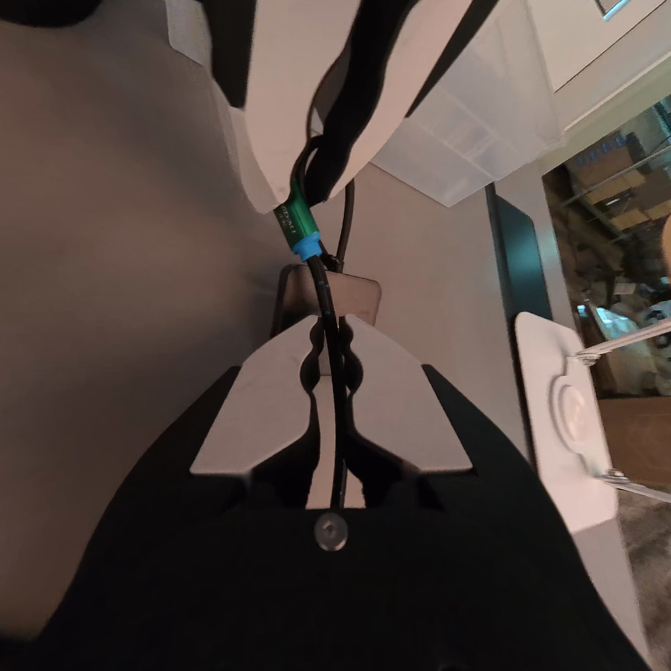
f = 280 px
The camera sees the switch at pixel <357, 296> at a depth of 16.1 centimetres.
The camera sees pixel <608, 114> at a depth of 235.1 centimetres.
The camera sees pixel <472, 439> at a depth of 7.1 centimetres.
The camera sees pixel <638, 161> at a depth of 228.2 centimetres.
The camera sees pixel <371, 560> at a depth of 4.7 centimetres.
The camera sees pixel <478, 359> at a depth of 26.9 centimetres.
